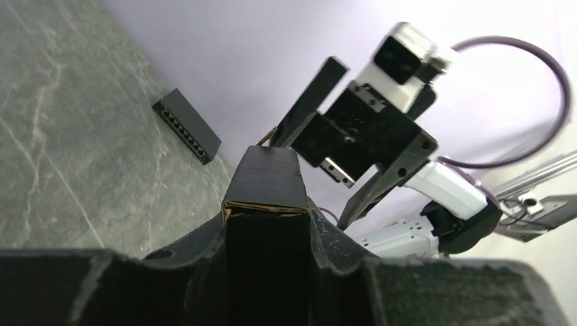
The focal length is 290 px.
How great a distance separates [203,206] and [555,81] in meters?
0.93

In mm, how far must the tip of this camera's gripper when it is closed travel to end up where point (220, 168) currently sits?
567

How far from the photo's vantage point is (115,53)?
1.845ft

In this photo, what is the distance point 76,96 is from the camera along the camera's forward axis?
16.54 inches

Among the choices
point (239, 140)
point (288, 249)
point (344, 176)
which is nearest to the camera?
point (288, 249)

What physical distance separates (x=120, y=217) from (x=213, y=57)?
466 millimetres

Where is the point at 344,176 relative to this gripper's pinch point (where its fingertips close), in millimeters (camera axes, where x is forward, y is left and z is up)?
(163, -66, 5)

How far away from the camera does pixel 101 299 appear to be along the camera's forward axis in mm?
31

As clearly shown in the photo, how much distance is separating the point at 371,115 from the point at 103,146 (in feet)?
1.21

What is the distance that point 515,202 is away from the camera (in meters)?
0.81

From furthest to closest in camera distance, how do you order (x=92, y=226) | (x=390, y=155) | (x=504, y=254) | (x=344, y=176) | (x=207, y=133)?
1. (x=504, y=254)
2. (x=207, y=133)
3. (x=92, y=226)
4. (x=344, y=176)
5. (x=390, y=155)

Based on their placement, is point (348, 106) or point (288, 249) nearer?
point (288, 249)

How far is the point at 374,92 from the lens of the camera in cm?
28.6

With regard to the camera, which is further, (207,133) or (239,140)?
(239,140)

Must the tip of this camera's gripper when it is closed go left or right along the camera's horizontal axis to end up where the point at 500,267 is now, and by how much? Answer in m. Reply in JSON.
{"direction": "right", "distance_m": 0.032}

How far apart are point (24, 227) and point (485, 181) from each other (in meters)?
1.04

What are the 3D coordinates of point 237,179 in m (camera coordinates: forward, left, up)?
(0.114, 0.019, -0.006)

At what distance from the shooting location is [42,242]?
286 mm

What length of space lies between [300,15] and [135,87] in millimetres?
390

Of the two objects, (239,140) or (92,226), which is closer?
(92,226)

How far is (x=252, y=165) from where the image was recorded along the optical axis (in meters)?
0.13

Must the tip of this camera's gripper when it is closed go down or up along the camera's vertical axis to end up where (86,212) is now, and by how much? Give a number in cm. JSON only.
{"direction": "down", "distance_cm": 3.9}

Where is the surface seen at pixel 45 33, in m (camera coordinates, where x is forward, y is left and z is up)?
(0.431, 0.359, 0.195)

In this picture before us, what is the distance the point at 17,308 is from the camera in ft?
0.10

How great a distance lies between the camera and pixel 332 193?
86.6 cm

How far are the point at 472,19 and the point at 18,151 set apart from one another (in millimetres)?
873

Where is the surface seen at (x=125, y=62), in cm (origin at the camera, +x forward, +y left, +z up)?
(57.5, 32.0, 20.2)
